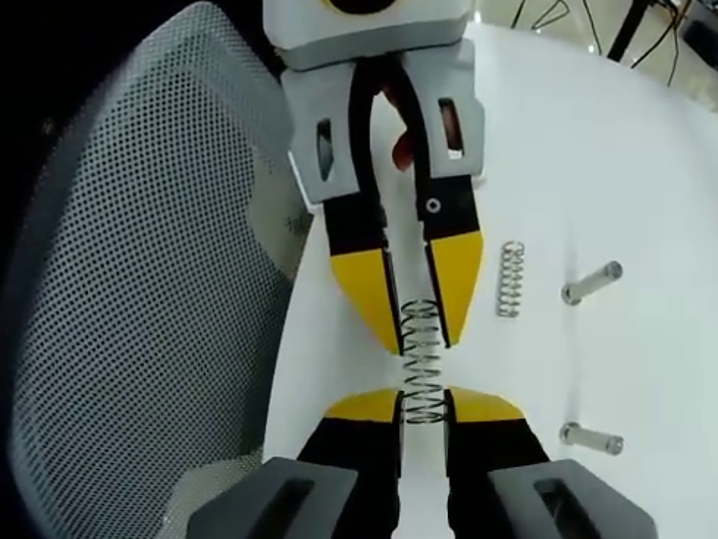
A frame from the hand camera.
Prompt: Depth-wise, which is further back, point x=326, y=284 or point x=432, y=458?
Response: point x=326, y=284

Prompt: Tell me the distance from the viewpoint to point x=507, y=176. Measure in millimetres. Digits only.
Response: 226

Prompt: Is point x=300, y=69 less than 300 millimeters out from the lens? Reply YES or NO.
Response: YES

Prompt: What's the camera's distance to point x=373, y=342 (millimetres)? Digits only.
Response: 200

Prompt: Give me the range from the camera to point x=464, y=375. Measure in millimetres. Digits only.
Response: 183

